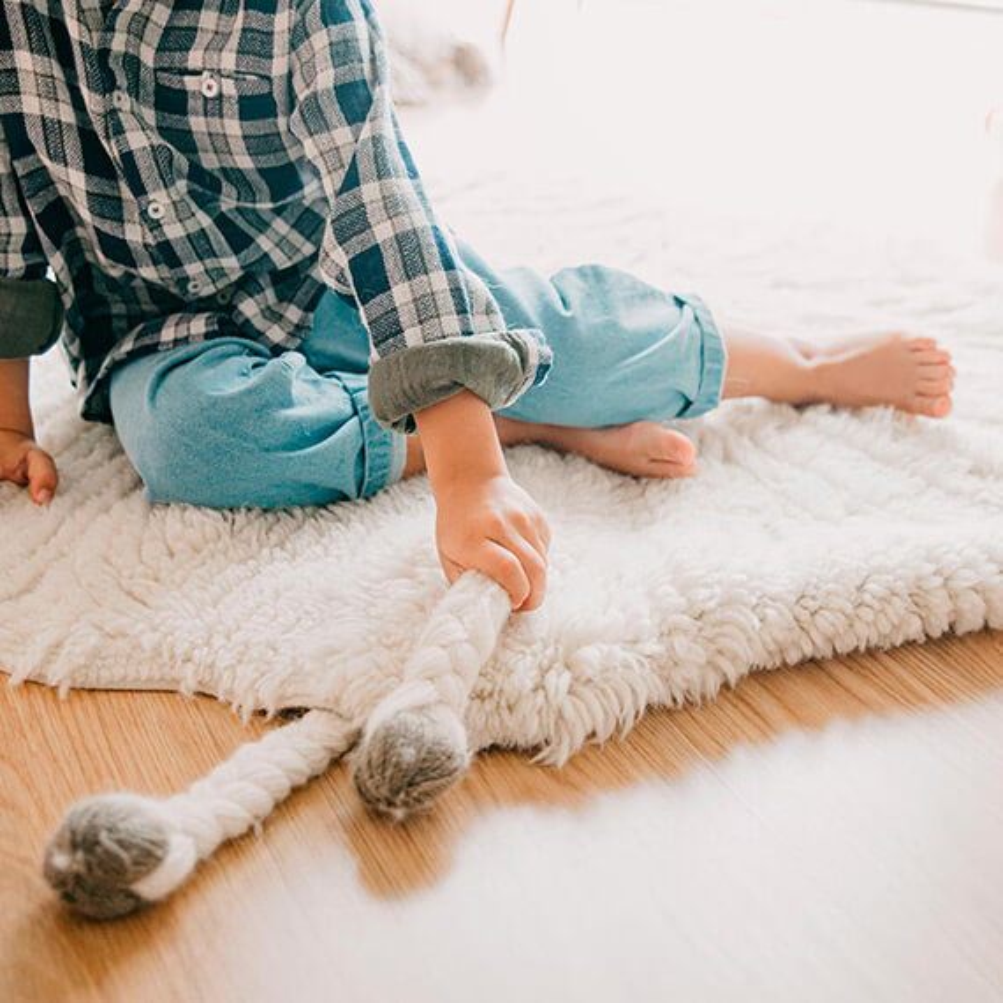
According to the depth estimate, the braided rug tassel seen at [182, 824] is 0.718 metres from the camera.
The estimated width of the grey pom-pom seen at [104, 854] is 0.061 metres.
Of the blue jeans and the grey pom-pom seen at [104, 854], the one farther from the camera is the blue jeans.
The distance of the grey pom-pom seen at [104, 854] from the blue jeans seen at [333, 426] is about 0.348 metres.
